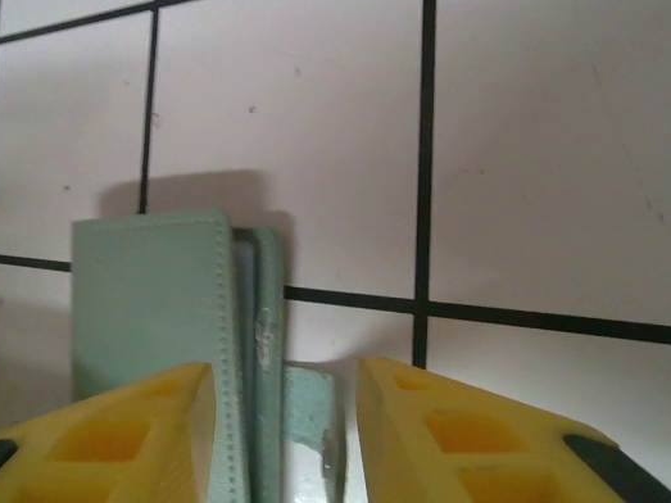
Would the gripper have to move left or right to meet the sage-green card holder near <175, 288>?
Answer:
Left.
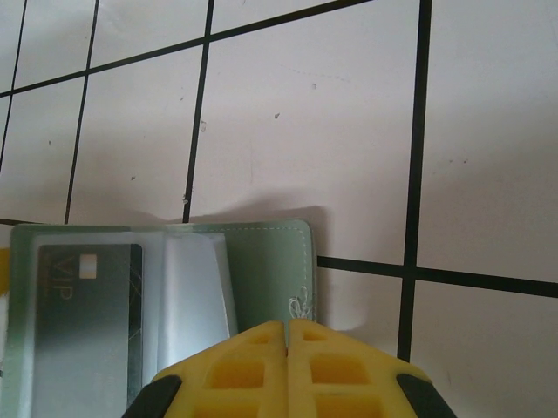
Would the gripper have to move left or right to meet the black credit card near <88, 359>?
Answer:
Left.
